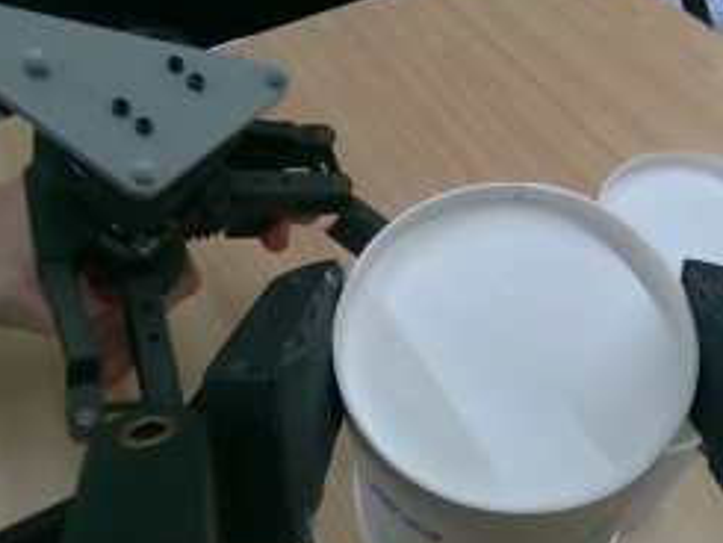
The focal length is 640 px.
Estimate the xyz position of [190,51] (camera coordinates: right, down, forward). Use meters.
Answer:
(-0.048, -0.063, 0.190)

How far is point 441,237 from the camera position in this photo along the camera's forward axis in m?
0.094

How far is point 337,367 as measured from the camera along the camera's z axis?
0.084m

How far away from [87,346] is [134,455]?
14.7 cm

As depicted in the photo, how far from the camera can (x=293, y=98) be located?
19.70 inches

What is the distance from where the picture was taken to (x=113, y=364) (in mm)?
224

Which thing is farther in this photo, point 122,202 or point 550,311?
point 122,202

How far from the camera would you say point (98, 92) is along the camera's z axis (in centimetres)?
17.9

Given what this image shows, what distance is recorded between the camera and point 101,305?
0.742 feet

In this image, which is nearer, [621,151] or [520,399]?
[520,399]

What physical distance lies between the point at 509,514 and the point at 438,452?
0.011 metres

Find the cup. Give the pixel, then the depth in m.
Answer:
(509, 361), 0.083 m

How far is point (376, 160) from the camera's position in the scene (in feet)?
1.467

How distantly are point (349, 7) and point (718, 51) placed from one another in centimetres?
31.3

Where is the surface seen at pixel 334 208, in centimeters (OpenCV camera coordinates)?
(-1.0, -2.6, 26.6)

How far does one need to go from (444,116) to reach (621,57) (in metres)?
0.157

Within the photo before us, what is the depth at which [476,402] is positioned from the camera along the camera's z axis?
0.265 ft

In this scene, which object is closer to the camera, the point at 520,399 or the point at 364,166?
the point at 520,399
